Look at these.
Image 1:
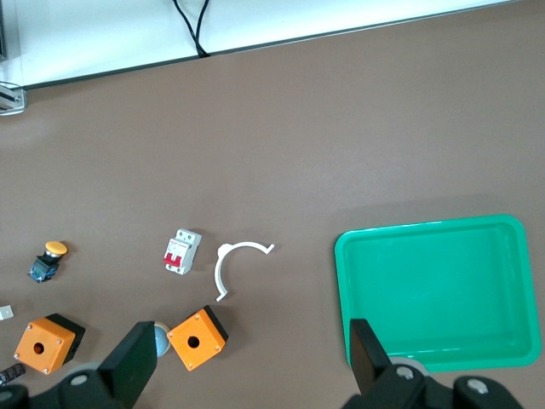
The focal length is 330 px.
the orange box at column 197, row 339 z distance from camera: 0.59 m
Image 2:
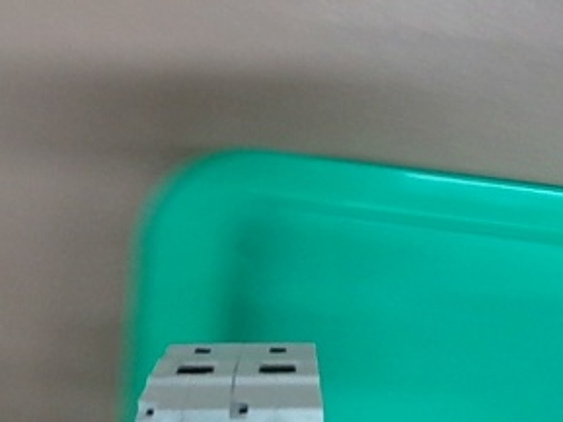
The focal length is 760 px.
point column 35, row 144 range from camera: 0.26 m
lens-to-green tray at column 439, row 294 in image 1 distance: 0.60 m
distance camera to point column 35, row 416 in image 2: 0.28 m
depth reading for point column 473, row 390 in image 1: 0.09 m
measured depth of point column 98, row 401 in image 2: 0.28 m
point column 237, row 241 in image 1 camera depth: 0.65 m
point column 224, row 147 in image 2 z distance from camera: 0.26 m
